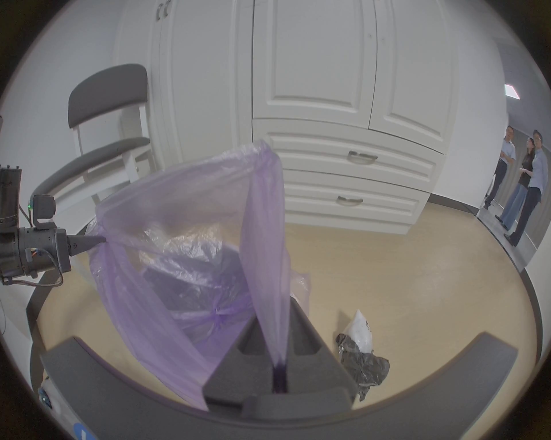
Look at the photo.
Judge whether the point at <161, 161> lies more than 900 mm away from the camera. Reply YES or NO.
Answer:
NO
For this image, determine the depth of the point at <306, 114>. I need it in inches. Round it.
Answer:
About 16 in.
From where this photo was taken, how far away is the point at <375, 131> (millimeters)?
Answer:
404 mm or so.
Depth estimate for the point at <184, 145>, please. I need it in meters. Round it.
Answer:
Approximately 0.53 m.
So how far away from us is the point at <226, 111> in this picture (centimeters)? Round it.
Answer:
It's roughly 44 cm from the lens.
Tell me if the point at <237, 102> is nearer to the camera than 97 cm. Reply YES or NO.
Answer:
YES
